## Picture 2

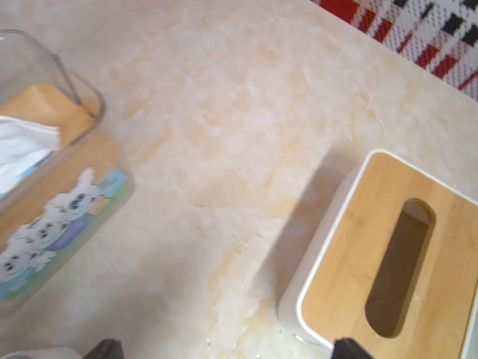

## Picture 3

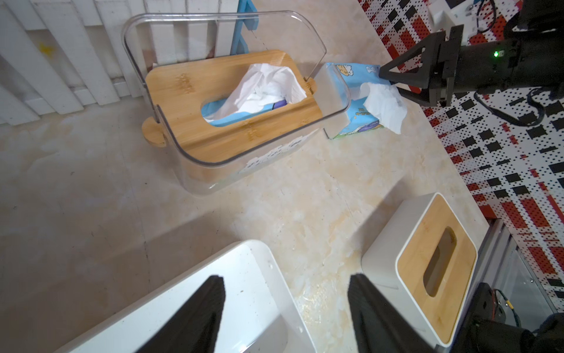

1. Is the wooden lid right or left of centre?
Left
